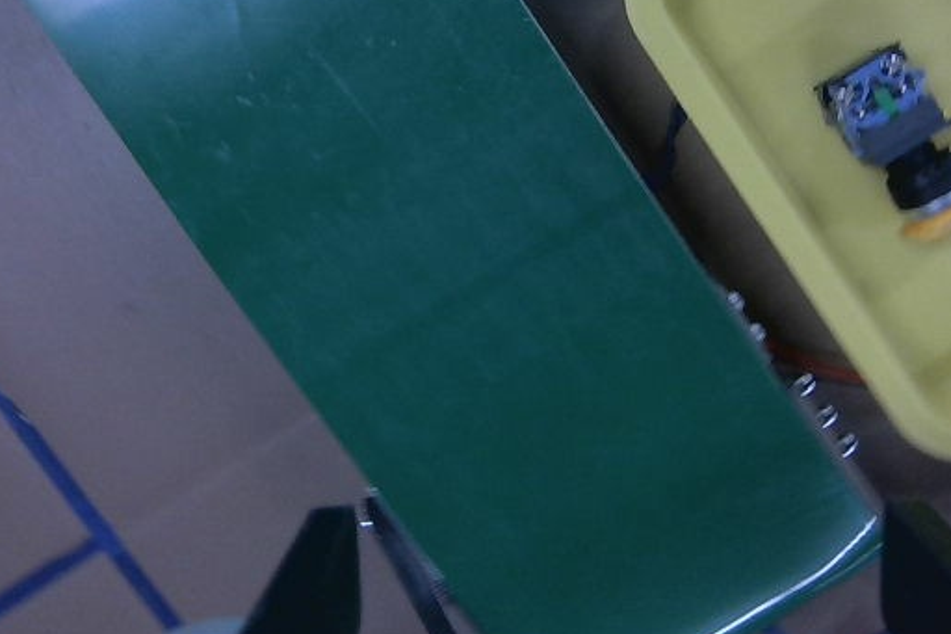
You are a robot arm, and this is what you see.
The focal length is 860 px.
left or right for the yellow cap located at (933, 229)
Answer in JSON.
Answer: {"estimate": "right"}
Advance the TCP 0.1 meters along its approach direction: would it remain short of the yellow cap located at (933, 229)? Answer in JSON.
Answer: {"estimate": true}
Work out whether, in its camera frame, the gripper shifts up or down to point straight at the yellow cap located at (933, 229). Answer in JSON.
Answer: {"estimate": "up"}
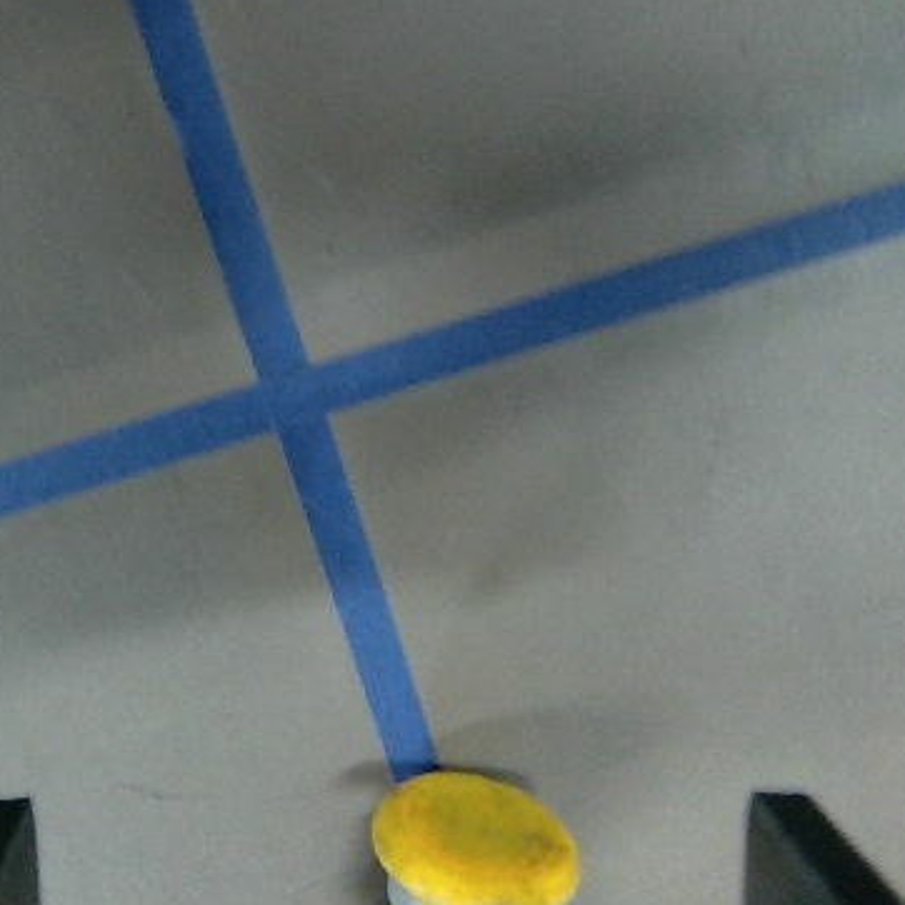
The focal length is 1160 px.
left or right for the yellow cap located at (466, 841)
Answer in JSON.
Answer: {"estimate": "right"}
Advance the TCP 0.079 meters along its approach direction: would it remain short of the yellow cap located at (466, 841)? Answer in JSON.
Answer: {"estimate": false}
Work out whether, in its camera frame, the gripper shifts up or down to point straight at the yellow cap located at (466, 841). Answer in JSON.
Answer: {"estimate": "down"}
